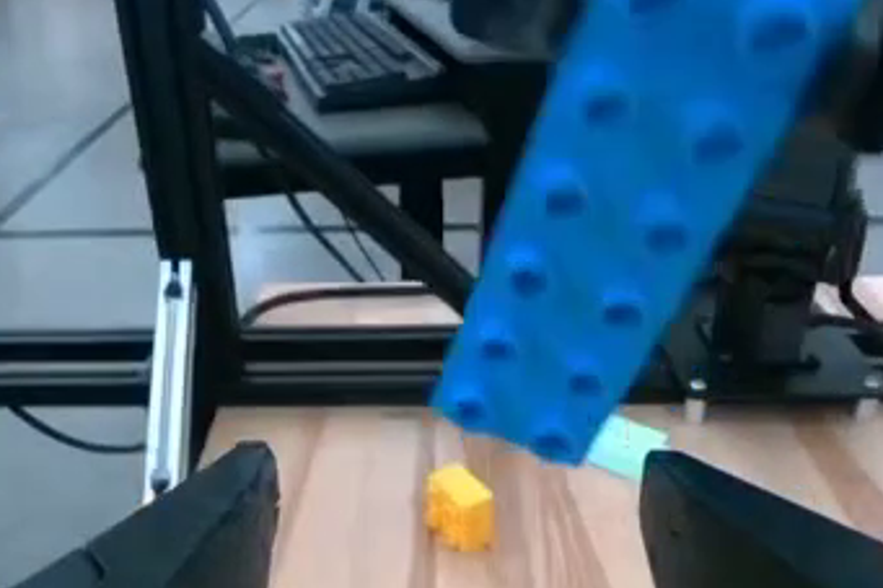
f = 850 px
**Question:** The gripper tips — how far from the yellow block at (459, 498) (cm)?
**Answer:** 32.9 centimeters

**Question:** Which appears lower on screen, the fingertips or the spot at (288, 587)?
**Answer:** the spot at (288, 587)

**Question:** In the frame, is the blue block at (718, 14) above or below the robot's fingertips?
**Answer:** above

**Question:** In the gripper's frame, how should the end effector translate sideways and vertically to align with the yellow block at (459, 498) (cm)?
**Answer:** right 2.8 centimeters, down 17.2 centimeters

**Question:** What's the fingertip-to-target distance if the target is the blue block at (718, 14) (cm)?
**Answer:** 6.6 centimeters

